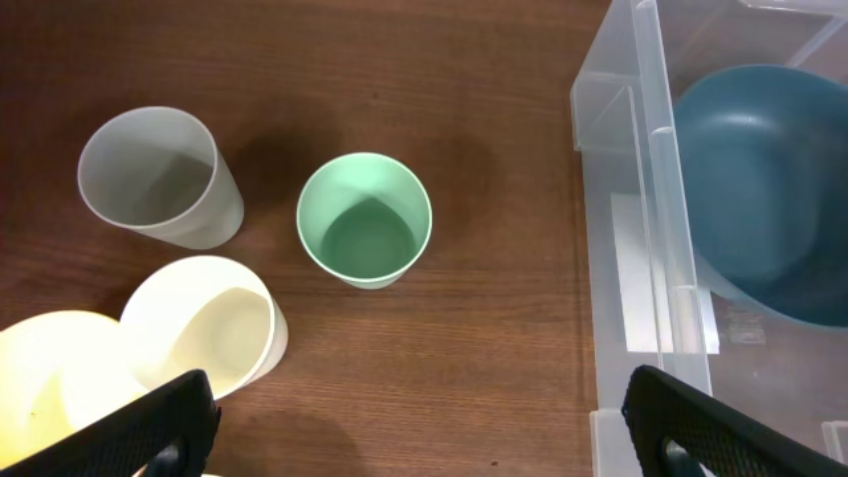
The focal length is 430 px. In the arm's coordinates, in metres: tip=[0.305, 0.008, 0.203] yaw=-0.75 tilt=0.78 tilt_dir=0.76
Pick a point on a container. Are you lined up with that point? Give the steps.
Container: pixel (761, 359)
Where the gripper would land if lowered straight down: (404, 386)
Gap right in the picture ~ 0.269 m
Gap up in the picture ~ 0.019 m
Picture right, in the arm's axes = (cos(yaw), sin(yaw)) = (cos(-0.75), sin(-0.75)) = (0.732, -0.682)
Picture up, in the arm's axes = (-sin(yaw), cos(yaw)) = (0.682, 0.732)
Move = gap right * picture right + gap up * picture up = 0.269 * (0.732, -0.682) + 0.019 * (0.682, 0.732) = (0.210, -0.170) m
New position = tip + move = (0.305, 0.008) + (0.210, -0.170) = (0.515, -0.162) m
Length of the move = sqrt(0.210**2 + (-0.170)**2) = 0.270 m
Lined up (within 0.02 m)? 0.270 >= 0.02, so no
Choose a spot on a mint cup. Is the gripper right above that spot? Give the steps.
Mint cup: pixel (363, 204)
Where the gripper would land if lowered straight down: (404, 386)
Gap right in the picture ~ -0.032 m
Gap up in the picture ~ 0.126 m
Picture right, in the arm's axes = (cos(yaw), sin(yaw)) = (cos(-0.75), sin(-0.75)) = (0.732, -0.682)
Picture up, in the arm's axes = (-sin(yaw), cos(yaw)) = (0.682, 0.732)
Move = gap right * picture right + gap up * picture up = -0.032 * (0.732, -0.682) + 0.126 * (0.682, 0.732) = (0.063, 0.114) m
New position = tip + move = (0.305, 0.008) + (0.063, 0.114) = (0.368, 0.122) m
Length of the move = sqrt(0.063**2 + 0.114**2) = 0.130 m
Lined up (within 0.02 m)? 0.130 >= 0.02, so no
